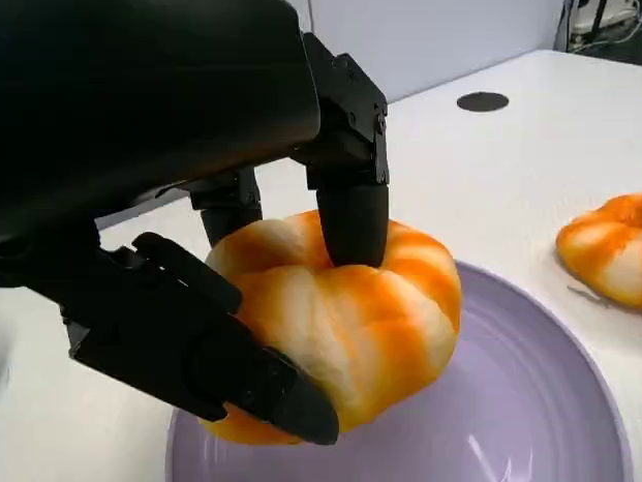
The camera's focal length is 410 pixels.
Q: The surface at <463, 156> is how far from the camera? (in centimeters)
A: 37.6
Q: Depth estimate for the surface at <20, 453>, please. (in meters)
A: 0.222
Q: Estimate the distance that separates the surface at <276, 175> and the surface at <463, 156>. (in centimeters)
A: 18.0
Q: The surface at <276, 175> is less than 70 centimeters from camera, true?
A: yes
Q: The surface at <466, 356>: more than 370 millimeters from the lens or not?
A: no
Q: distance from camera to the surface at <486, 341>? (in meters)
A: 0.217
